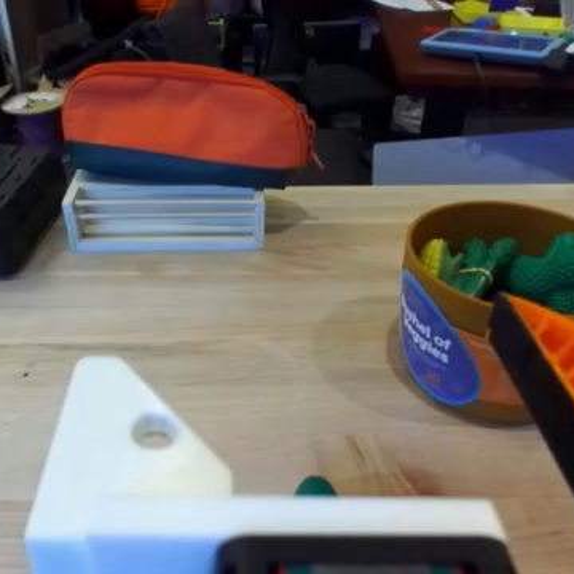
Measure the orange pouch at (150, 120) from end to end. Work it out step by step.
True size ≈ 23.0 cm
Endpoints: (62, 116), (312, 130)
Apparent size = √((312 − 62)² + (130 − 116)²) = 250 px
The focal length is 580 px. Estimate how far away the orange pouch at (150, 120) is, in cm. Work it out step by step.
Depth = focal length × true size ÷ apparent size = 580 × 23.0 ÷ 250 = 53.4 cm
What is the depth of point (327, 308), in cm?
47.9
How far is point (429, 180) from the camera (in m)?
1.554
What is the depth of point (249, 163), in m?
0.526
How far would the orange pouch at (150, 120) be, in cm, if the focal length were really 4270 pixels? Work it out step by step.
Depth = focal length × true size ÷ apparent size = 4270 × 23.0 ÷ 250 = 392.8 cm
